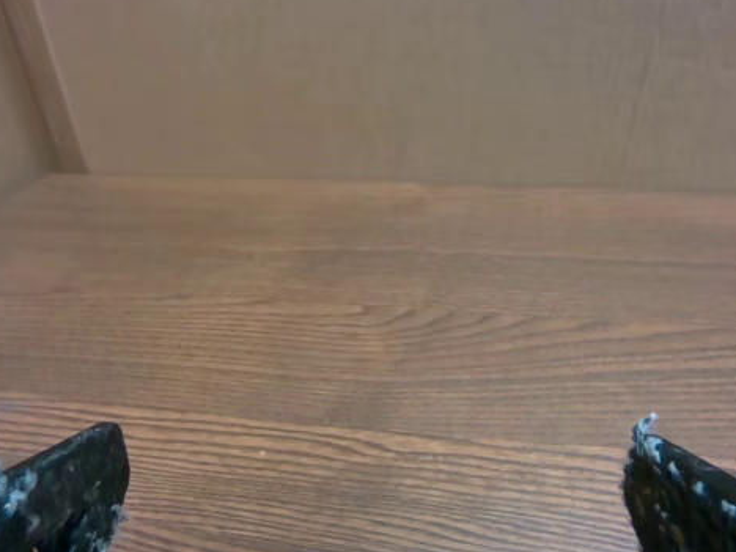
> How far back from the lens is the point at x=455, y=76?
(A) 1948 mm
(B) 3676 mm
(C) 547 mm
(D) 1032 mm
C
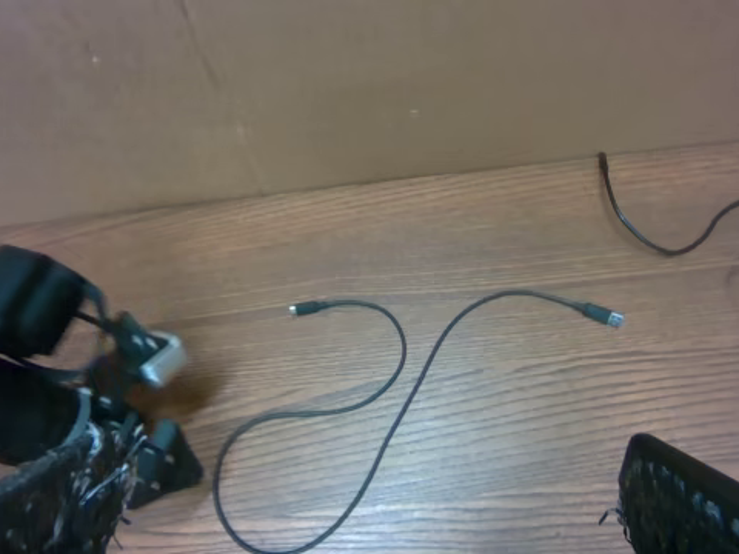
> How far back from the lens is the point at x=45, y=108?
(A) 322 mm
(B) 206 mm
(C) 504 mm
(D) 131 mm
C
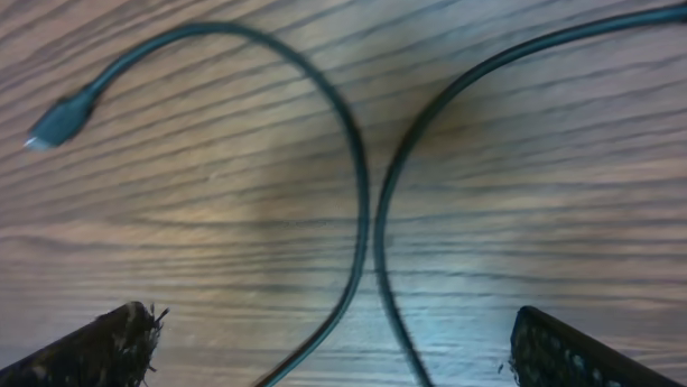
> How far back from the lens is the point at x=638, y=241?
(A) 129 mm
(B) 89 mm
A
